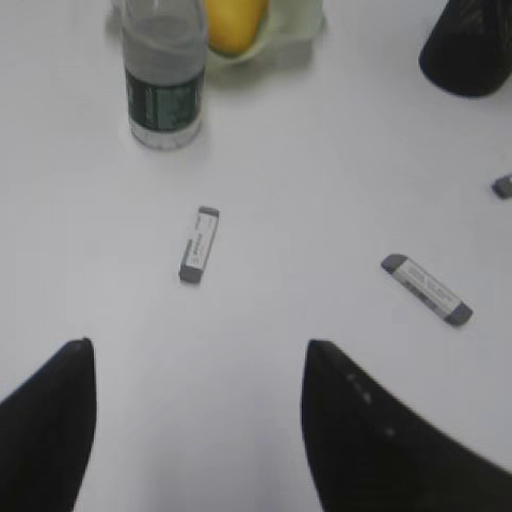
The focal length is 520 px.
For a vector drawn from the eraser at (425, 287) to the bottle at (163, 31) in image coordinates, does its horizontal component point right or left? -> Left.
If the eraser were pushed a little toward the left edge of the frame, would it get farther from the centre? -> No.
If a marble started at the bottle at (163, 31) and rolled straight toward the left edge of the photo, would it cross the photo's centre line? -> No.
